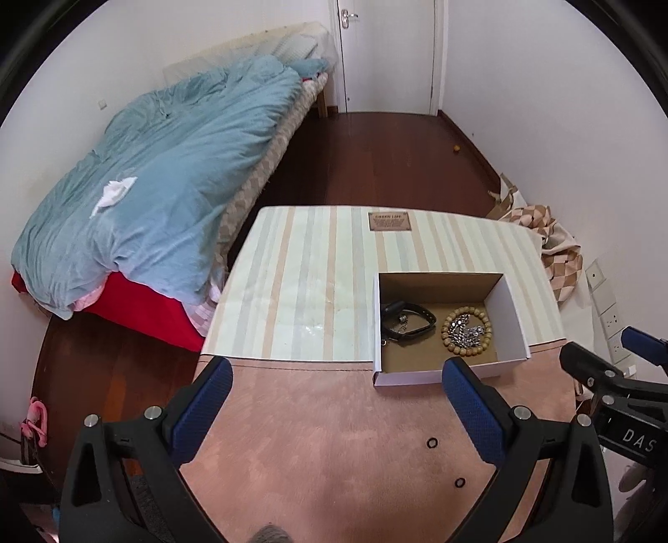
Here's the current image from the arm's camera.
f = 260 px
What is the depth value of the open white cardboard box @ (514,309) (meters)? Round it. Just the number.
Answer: 0.26
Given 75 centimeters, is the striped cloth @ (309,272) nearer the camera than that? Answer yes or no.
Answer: Yes
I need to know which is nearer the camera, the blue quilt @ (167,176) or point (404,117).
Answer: blue quilt @ (167,176)
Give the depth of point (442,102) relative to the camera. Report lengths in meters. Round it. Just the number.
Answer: 1.75
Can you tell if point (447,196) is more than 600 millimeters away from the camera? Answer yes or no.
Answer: Yes
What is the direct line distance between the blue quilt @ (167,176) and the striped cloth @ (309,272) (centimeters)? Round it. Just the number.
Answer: 32
